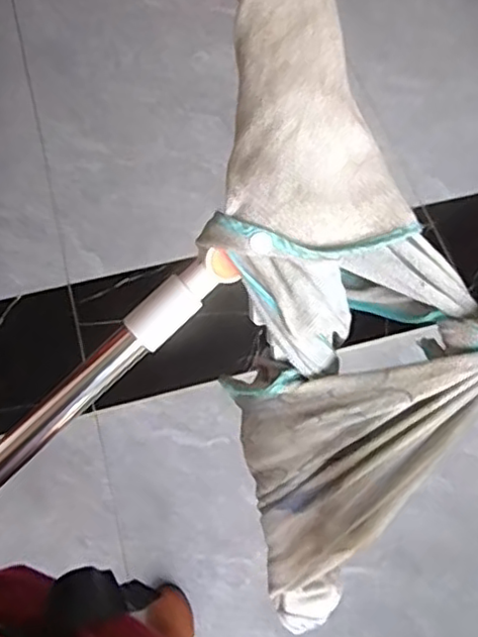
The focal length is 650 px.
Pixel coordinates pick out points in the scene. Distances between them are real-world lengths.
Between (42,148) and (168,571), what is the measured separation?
989mm

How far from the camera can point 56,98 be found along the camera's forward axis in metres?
1.594

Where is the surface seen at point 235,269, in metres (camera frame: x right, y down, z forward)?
(-0.002, -0.030, 0.385)

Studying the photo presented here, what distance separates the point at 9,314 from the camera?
1.396 m

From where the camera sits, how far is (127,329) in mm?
389

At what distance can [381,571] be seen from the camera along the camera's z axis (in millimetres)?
1361

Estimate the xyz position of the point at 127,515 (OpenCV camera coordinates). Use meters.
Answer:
(-0.216, 0.376, 1.285)

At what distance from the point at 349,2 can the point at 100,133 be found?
824mm

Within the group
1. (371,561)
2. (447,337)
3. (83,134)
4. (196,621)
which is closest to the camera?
(447,337)

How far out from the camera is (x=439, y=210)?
1.585 metres

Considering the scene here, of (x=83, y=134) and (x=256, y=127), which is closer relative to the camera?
(x=256, y=127)

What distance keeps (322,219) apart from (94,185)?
1.216 metres

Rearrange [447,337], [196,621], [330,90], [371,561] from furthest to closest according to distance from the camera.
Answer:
1. [371,561]
2. [196,621]
3. [447,337]
4. [330,90]

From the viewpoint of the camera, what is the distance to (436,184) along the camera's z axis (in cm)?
161.6

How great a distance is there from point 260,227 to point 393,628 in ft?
3.758

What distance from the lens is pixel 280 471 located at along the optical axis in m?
0.438

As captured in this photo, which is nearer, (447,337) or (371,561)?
(447,337)

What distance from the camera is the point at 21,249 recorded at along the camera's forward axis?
4.710 feet

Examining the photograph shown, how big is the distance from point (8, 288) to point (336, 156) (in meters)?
1.177

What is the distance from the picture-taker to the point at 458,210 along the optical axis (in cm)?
159.0

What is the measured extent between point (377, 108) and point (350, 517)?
4.905ft

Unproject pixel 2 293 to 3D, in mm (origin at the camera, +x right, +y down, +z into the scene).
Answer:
(-522, -56, 1399)

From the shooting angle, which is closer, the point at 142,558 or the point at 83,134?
the point at 142,558
